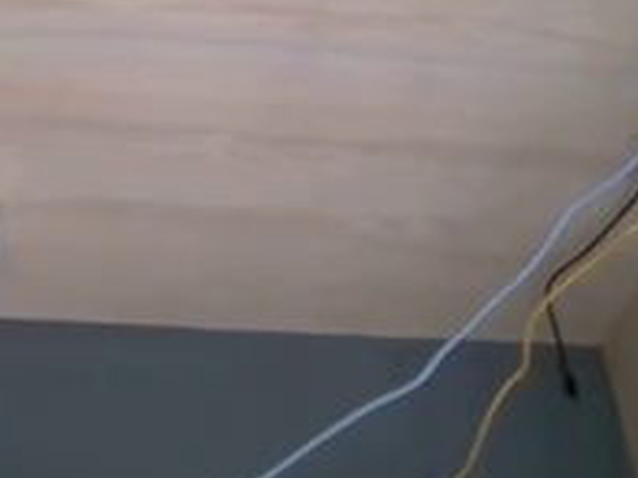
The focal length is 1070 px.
- What's the depth to point (x=141, y=121)?
Options: 2.14 meters | 0.47 meters | 1.01 meters
- 1.01 meters
- Can you tell me which is farther away, point (x=375, y=115) or point (x=209, y=271)?
Options: point (x=375, y=115) | point (x=209, y=271)
- point (x=209, y=271)
- please estimate depth for point (x=349, y=193)
Options: 3.34 meters | 1.10 meters | 1.92 meters
- 1.10 meters
